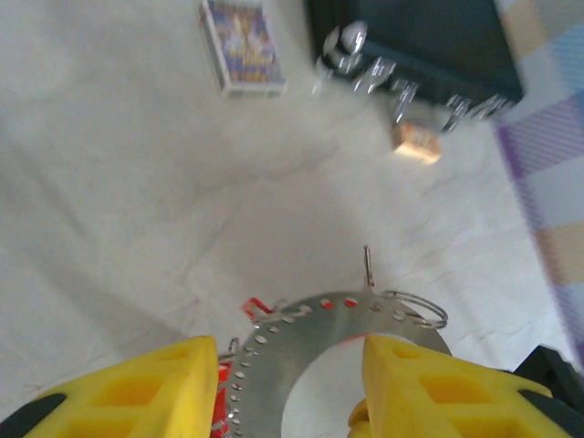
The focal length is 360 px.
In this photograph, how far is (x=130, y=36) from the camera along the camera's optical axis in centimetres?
27.4

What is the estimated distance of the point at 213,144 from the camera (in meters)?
0.28

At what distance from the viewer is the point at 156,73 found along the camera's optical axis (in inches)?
10.87

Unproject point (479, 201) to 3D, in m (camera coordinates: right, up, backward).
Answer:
(0.245, 0.024, -0.452)

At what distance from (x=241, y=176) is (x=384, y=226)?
155 millimetres

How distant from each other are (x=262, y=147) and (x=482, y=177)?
12.78 inches

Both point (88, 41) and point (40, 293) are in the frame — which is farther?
point (88, 41)

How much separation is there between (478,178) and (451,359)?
1.495ft

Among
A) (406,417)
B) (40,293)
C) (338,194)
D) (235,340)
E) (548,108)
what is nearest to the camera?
(406,417)

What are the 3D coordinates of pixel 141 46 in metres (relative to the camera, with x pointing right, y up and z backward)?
(-0.113, 0.135, -0.276)

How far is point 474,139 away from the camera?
0.49 meters

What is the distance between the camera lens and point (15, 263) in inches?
7.89

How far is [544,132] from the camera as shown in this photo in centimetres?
54.0

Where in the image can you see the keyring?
(301,329)

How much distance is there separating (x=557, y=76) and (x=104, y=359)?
66.0 centimetres

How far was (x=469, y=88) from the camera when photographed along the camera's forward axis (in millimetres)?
406

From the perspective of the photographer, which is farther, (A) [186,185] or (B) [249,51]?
(B) [249,51]

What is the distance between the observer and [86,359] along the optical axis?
20.5 centimetres
